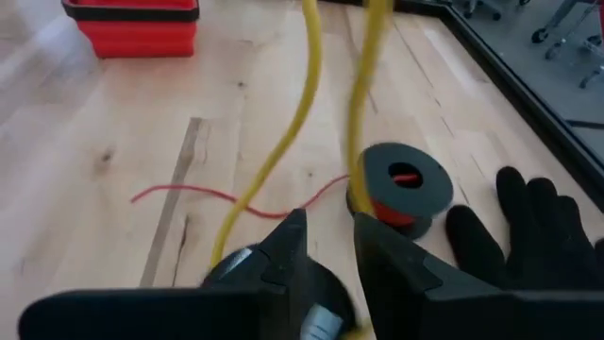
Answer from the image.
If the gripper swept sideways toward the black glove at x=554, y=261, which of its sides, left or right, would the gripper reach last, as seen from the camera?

right

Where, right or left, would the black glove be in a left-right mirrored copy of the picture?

left

